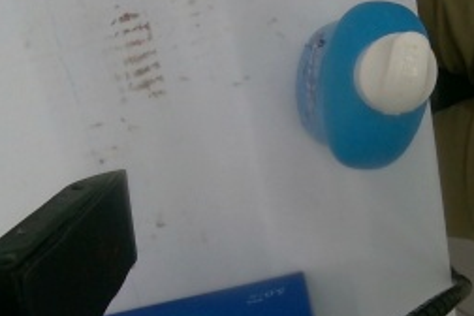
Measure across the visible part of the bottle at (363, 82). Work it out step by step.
True size ≈ 7.6 cm
Endpoints: (331, 149), (401, 7)
Apparent size = sqrt((401 - 331)^2 + (149 - 7)^2) = 158 px
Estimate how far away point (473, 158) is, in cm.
50.2
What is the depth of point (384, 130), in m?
0.19
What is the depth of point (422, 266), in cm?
39.2
